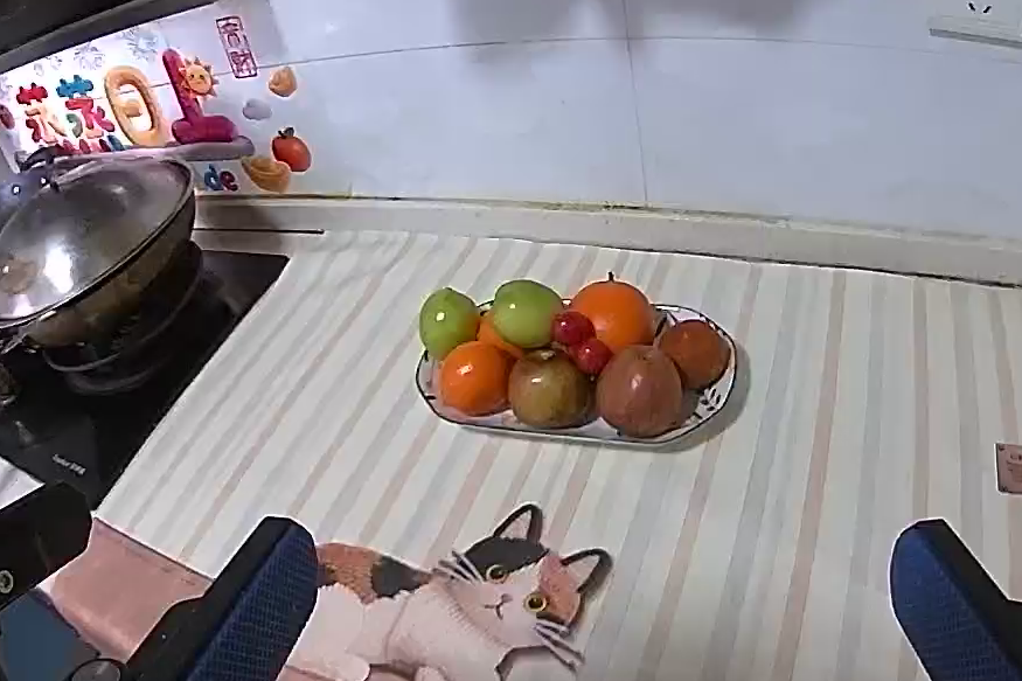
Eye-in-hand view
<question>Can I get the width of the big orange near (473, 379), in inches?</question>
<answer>Around 2.3 in, I'd say.</answer>
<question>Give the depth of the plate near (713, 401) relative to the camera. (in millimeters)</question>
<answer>Its depth is about 567 mm.</answer>
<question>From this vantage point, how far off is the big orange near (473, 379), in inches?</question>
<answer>I'd say 22.3 in.</answer>
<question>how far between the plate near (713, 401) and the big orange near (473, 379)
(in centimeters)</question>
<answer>Roughly 19.0 cm.</answer>
